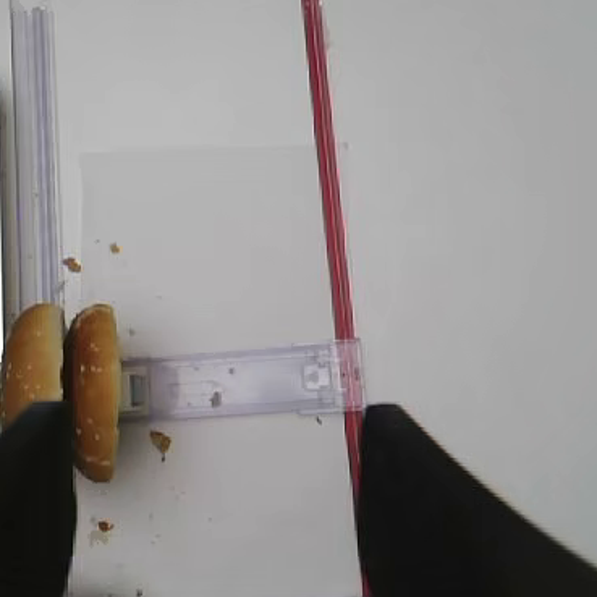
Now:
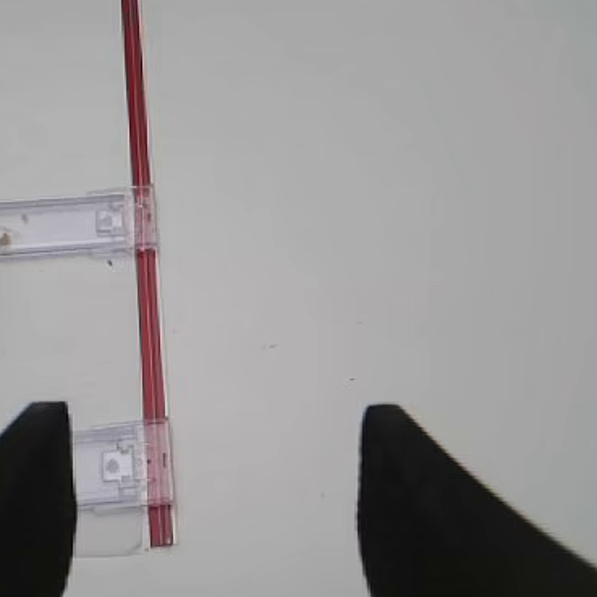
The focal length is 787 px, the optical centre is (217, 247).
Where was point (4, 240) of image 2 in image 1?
[215, 398]
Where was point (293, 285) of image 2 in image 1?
[505, 451]
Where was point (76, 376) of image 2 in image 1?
[294, 542]
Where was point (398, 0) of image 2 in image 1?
out of view
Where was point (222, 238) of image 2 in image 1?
[430, 394]
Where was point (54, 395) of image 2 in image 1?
[276, 563]
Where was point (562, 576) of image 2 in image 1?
on the gripper
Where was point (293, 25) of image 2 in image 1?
[506, 112]
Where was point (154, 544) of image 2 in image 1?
out of view
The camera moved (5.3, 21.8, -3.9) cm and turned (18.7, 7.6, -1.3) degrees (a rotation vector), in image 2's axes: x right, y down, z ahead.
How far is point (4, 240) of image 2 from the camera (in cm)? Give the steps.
Same point in image 1: (215, 398)
Lens distortion: small
With the camera's turn undone = (215, 398) rotated by (-18.7, -7.6, 1.3) degrees = (95, 696)
Disparity in y = 696 - 240 = 456 px
Pixels from centre = 696 - 247 = 449 px
Depth = (focal length · move down - pixels from centre · move ahead) / disparity = (787 · 21.8 - 449 · (-3.9)) / 456 = (17156.6 - (-1751.1)) / 456 = 18907.7 / 456 = 41.5 cm
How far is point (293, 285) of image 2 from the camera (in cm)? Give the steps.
Same point in image 1: (505, 451)
Lens distortion: small
With the camera's turn undone = (505, 451) rotated by (-18.7, -7.6, 1.3) degrees = (417, 753)
Disparity in y = 753 - 285 = 468 px
Pixels from centre = 753 - 247 = 506 px
Depth = (focal length · move down - pixels from centre · move ahead) / disparity = (787 · 21.8 - 506 · (-3.9)) / 468 = (17156.6 - (-1973.4)) / 468 = 19130 / 468 = 40.9 cm
